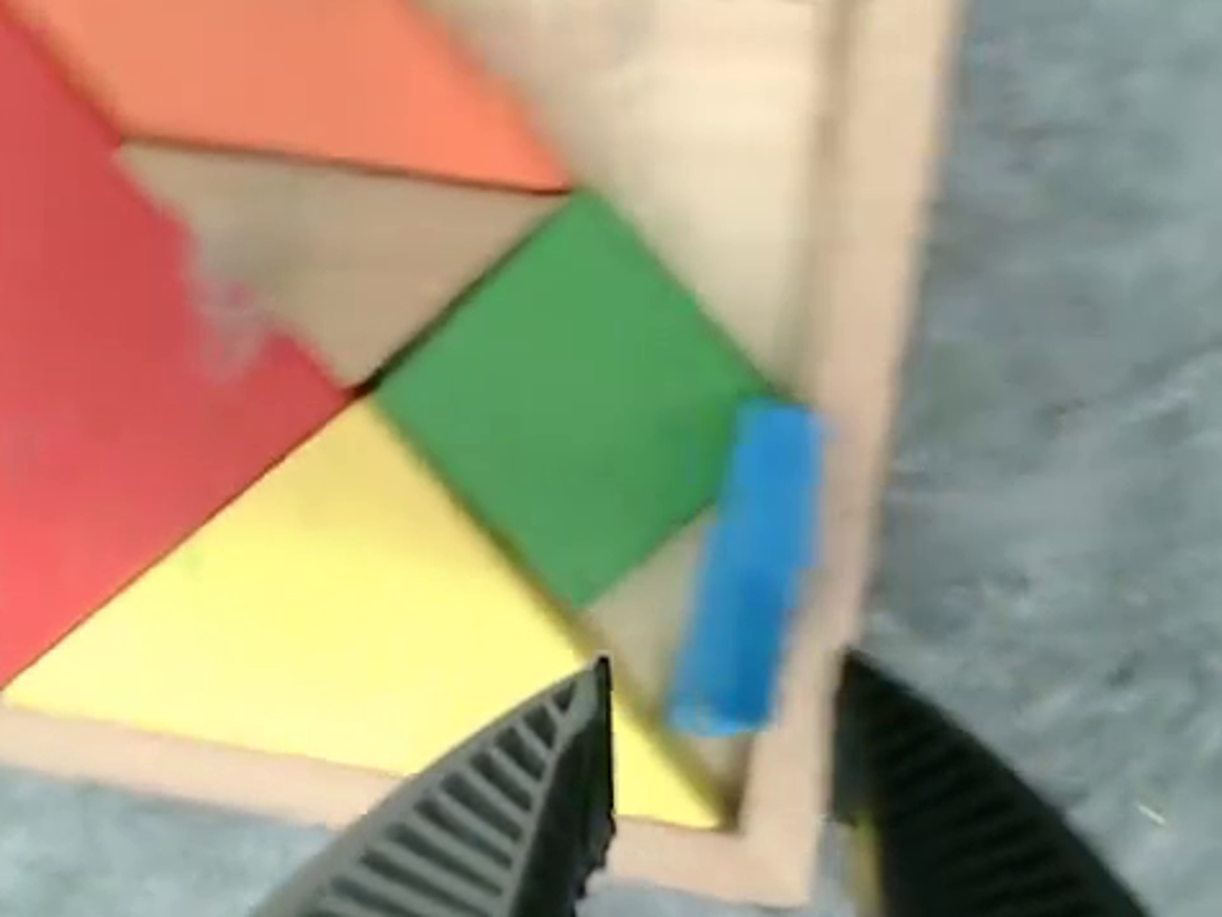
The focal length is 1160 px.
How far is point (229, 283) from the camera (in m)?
0.14
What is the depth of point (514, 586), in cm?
14.5
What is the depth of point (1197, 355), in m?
0.13
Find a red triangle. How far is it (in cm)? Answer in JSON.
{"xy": [57, 358], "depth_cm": 14.6}
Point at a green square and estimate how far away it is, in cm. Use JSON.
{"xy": [568, 399], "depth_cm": 13.8}
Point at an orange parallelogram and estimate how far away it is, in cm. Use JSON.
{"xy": [224, 24], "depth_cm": 12.7}
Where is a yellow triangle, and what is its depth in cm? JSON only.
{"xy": [324, 612], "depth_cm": 15.2}
